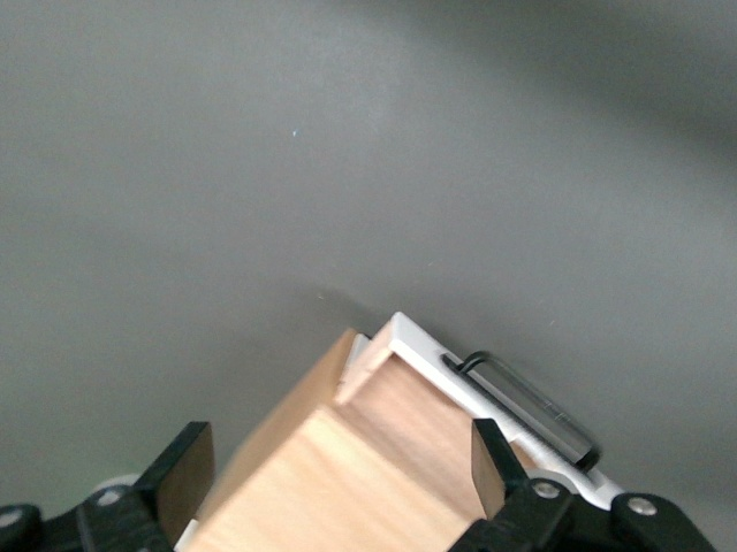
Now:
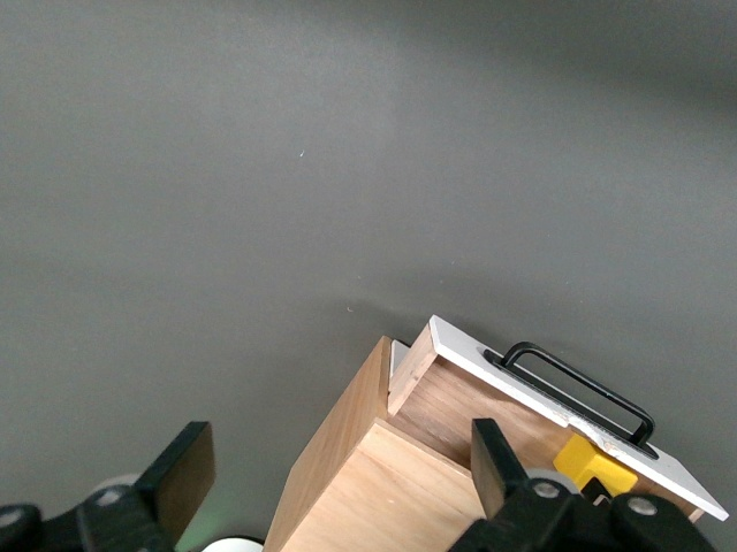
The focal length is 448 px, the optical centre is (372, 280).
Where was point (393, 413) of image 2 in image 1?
[341, 403]
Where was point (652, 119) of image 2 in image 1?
[646, 151]
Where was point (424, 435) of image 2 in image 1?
[372, 430]
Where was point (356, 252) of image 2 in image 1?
[335, 239]
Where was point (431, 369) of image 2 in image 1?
[386, 365]
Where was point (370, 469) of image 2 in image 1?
[308, 455]
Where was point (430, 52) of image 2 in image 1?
[437, 50]
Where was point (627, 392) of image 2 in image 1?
[584, 420]
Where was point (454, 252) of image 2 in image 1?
[432, 254]
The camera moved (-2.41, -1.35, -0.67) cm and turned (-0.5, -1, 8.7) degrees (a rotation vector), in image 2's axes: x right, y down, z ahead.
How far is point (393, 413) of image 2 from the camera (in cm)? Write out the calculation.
Same point in image 1: (341, 403)
Lens distortion: small
Corrected for the turn = (341, 403) rotated by (0.5, 1, -8.7) degrees = (367, 401)
Shift in x = 367 - 393 = -26 px
Pixels from centre = 367 - 372 = -5 px
Depth = (focal length * move right - pixels from centre * move ahead) / shift = (448 * (-2.41) - (-5) * (-0.67)) / (-26) = (-1079.68 - 3.35) / (-26) = -1083.03 / (-26) = 41.7 cm
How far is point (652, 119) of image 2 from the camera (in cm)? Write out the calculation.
Same point in image 1: (646, 151)
Lens distortion: small
Corrected for the turn = (646, 151) rotated by (0.5, 1, -8.7) degrees = (634, 104)
Shift in x = 634 - 652 = -18 px
Pixels from centre = 634 - 372 = 262 px
Depth = (focal length * move right - pixels from centre * move ahead) / shift = (448 * (-2.41) - 262 * (-0.67)) / (-18) = (-1079.68 - (-175.54)) / (-18) = -904.14 / (-18) = 50.2 cm
